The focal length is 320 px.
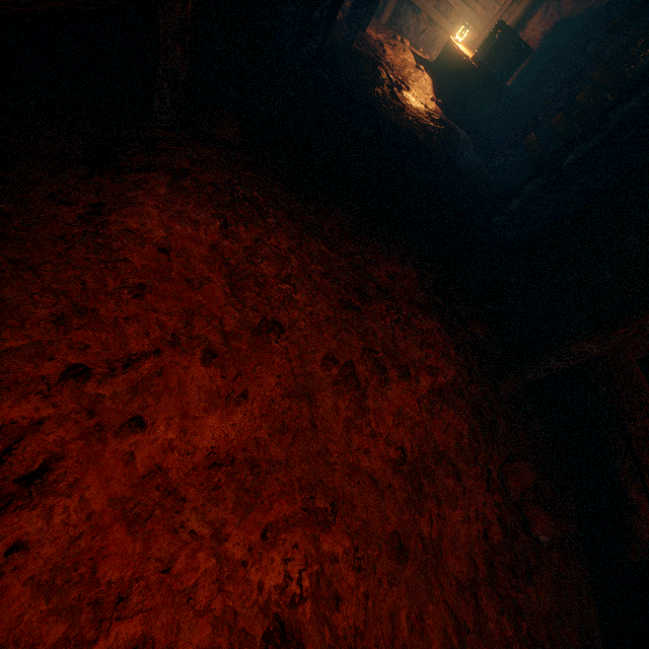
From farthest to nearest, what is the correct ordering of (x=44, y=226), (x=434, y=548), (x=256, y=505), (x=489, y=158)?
(x=489, y=158) → (x=434, y=548) → (x=44, y=226) → (x=256, y=505)

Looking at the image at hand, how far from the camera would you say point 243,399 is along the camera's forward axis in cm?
207

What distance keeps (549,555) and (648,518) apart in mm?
828

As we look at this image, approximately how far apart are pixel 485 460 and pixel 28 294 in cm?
330

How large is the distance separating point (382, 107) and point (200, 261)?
579 cm

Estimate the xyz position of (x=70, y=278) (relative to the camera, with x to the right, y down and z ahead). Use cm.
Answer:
(-146, -26, 186)

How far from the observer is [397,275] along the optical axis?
10.9ft

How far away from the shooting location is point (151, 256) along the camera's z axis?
2.16 meters

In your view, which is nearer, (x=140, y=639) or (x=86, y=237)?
(x=140, y=639)

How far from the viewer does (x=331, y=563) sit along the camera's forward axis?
5.86 ft

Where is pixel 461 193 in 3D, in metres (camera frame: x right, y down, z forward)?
(2.42, -2.31, 5.71)

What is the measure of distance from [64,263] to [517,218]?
627 centimetres

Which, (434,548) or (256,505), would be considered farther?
(434,548)

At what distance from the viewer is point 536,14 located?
9.91 meters

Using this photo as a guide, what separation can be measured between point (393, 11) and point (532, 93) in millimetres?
5980

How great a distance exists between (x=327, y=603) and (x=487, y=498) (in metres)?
1.60

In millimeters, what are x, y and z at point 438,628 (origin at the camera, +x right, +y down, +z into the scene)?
(675, 1798, 1921)

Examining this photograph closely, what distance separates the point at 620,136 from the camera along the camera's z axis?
4391mm

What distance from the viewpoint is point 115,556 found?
1.37 m

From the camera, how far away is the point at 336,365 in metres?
2.50

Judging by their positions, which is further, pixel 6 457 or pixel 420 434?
pixel 420 434

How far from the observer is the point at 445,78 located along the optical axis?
9.13 metres

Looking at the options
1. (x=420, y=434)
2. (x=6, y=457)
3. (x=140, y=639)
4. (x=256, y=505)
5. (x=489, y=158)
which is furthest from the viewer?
(x=489, y=158)
